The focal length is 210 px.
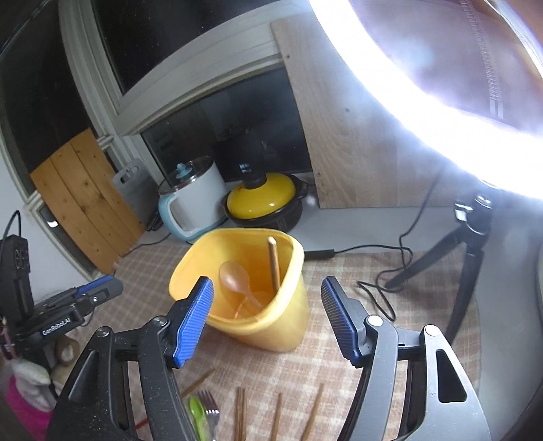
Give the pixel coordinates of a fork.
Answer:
(208, 414)

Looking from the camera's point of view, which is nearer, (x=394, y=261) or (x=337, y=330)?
(x=337, y=330)

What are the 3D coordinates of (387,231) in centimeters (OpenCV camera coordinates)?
(22.4, 1.0, 34.6)

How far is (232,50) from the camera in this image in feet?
1.02

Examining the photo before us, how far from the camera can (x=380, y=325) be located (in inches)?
2.61

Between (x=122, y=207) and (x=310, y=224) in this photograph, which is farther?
(x=122, y=207)

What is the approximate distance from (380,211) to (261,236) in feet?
0.94

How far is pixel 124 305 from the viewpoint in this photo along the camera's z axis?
1.361ft

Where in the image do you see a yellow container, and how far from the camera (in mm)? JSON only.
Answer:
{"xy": [281, 326], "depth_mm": 186}

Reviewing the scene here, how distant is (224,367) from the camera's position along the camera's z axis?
0.25 m

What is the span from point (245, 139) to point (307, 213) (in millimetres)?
269

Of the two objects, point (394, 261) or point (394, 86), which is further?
point (394, 261)

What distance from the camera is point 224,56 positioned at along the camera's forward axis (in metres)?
0.33

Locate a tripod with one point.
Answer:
(468,244)

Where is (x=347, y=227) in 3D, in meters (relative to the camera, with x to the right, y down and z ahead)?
(0.155, 0.004, 0.390)

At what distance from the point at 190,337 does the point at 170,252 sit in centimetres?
50.0

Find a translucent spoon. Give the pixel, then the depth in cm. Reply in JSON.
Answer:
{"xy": [234, 276], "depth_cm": 28.6}

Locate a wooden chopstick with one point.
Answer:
[274,261]

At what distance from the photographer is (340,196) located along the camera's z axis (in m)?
0.42

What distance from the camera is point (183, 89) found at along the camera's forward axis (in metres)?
0.40

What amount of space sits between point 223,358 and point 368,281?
0.25 m

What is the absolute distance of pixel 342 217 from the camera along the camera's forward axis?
415mm
